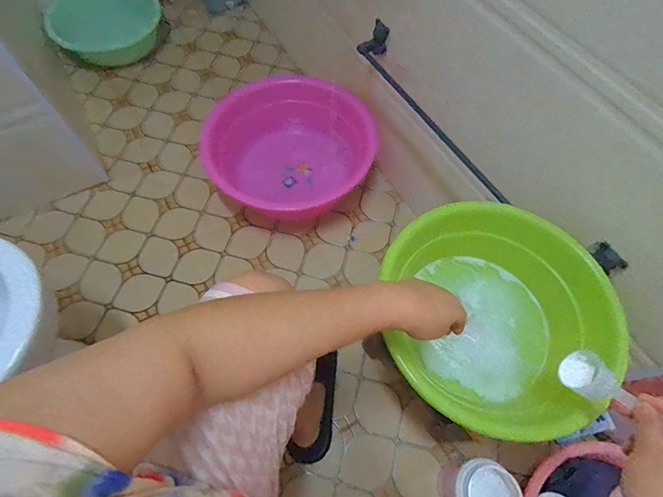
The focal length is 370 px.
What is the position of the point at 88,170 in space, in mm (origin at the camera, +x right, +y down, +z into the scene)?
(-772, -249, 1175)

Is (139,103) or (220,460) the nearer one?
(220,460)

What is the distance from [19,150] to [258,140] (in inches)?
23.86

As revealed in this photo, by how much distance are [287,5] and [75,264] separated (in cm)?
108.6

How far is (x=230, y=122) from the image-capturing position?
1015 millimetres

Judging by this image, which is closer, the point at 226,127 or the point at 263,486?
the point at 263,486

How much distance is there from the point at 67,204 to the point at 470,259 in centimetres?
105.0

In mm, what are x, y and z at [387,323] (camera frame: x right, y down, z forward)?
(57, 77, 380)

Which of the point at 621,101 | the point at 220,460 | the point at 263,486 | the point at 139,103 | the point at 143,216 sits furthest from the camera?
the point at 139,103

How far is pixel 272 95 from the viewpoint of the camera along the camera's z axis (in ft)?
3.42

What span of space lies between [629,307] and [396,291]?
474mm

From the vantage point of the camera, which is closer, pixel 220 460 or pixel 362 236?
pixel 220 460

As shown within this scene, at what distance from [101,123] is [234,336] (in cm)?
108.8

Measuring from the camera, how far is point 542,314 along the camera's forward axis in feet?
2.03

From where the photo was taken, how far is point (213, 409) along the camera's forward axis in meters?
0.40

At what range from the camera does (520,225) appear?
2.005 feet

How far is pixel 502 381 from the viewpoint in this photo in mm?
575

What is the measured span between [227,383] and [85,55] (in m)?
1.42

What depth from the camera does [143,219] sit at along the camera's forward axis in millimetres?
1017

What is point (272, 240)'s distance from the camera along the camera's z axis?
39.65 inches

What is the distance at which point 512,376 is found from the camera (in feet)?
1.89

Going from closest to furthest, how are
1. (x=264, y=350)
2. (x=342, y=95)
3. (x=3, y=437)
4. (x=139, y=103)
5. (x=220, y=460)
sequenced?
1. (x=3, y=437)
2. (x=264, y=350)
3. (x=220, y=460)
4. (x=342, y=95)
5. (x=139, y=103)

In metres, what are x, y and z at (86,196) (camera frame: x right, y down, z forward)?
(-0.679, -0.144, 1.025)
